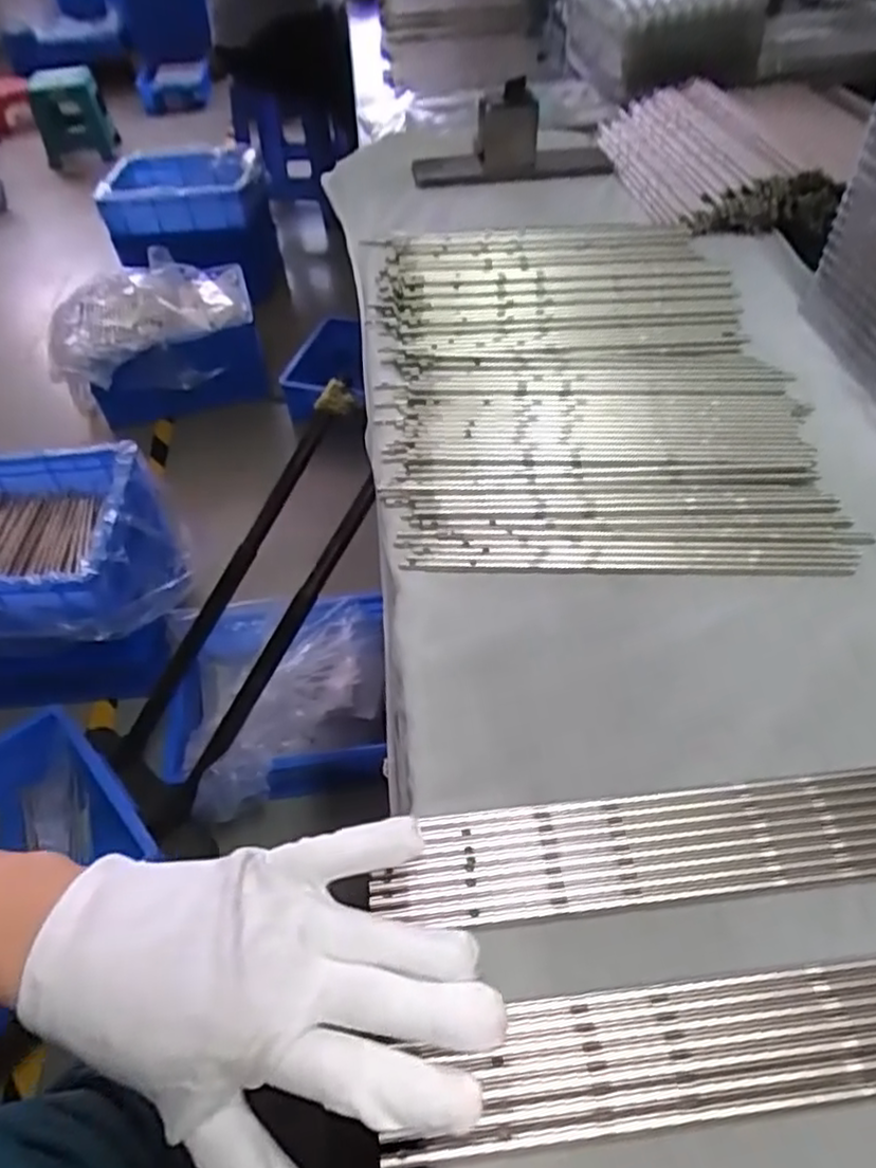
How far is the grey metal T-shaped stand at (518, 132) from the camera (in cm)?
77.7
